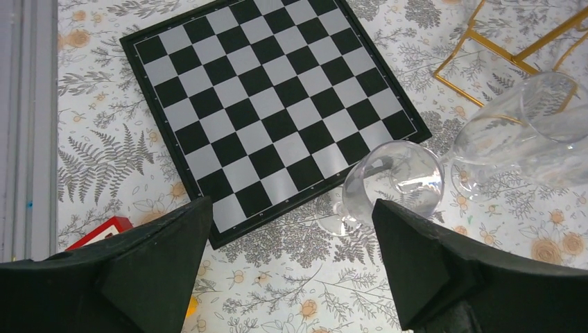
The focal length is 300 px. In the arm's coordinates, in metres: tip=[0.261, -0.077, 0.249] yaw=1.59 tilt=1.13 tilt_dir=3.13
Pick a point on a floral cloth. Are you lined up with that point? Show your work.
Floral cloth: pixel (292, 280)
Going straight down, the gripper lands at: (283, 231)
Offset right in the image ≈ 0.013 m
Offset up in the image ≈ -0.059 m
Image right, in the arm's axes = (cos(yaw), sin(yaw)) = (cos(1.59), sin(1.59)) = (-0.019, 1.000)
Image up, in the arm's axes = (-sin(yaw), cos(yaw)) = (-1.000, -0.019)
Move = offset right × image right + offset up × image up = 0.013 × (-0.019, 1.000) + (-0.059) × (-1.000, -0.019) = (0.059, 0.014) m
Goal = tip + move = (0.261, -0.077) + (0.059, 0.014) = (0.320, -0.063) m
Length of the move = √(0.059² + 0.014²) = 0.061 m
Lined up (within 0.02 m)? 0.061 ≥ 0.02, so no
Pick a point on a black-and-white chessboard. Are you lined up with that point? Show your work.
Black-and-white chessboard: pixel (276, 97)
Going straight down, the gripper lands at: (283, 231)
Offset right in the image ≈ -0.012 m
Offset up in the image ≈ 0.173 m
Image right, in the arm's axes = (cos(yaw), sin(yaw)) = (cos(1.59), sin(1.59)) = (-0.019, 1.000)
Image up, in the arm's axes = (-sin(yaw), cos(yaw)) = (-1.000, -0.019)
Move = offset right × image right + offset up × image up = -0.012 × (-0.019, 1.000) + 0.173 × (-1.000, -0.019) = (-0.173, -0.015) m
Goal = tip + move = (0.261, -0.077) + (-0.173, -0.015) = (0.088, -0.092) m
Length of the move = √((-0.173)² + (-0.015)²) = 0.174 m
Lined up (within 0.02 m)? 0.174 ≥ 0.02, so no
